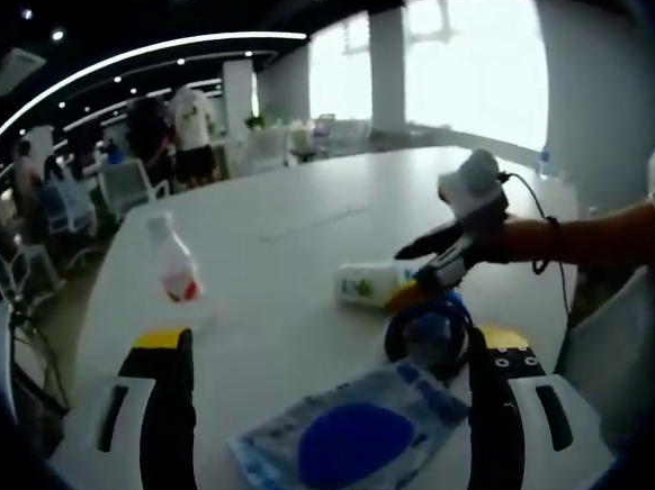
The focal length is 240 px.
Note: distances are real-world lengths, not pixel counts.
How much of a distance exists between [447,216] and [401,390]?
50.2 cm

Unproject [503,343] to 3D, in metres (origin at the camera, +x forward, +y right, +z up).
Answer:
(0.078, 0.077, -0.045)

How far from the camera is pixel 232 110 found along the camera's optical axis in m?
4.522

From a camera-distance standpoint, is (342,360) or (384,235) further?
(384,235)

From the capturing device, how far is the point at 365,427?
6.86 inches

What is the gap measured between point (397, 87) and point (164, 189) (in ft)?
9.397

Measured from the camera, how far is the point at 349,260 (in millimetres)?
434

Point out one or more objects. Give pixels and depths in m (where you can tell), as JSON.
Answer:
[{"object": "blue disc", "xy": [348, 447]}, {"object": "paper cup", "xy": [367, 282], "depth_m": 0.301}, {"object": "black cable coil", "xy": [432, 333]}, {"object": "white table", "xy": [297, 236], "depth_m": 0.518}, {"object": "clear bottle", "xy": [170, 268]}]

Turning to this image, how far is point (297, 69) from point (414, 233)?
197.82 inches

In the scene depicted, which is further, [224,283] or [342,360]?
[224,283]

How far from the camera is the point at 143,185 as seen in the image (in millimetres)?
1580

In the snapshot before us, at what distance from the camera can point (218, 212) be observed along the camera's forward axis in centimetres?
65.2

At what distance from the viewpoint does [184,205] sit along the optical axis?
0.743 metres

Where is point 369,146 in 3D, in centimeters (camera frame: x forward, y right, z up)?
(259.5, 49.4, 114.5)

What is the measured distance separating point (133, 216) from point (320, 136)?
8.672 feet

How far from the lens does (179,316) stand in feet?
1.021

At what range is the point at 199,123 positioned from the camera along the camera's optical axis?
195.0cm
